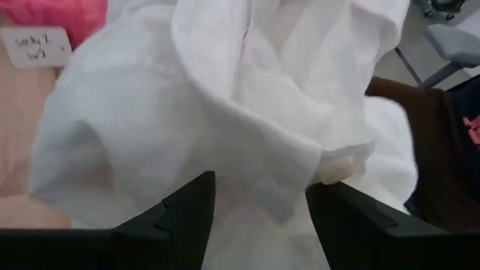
Estimate the left/right move needed to align the gripper with the paper label located at 37,45. [cm] It's 20.5 cm left.
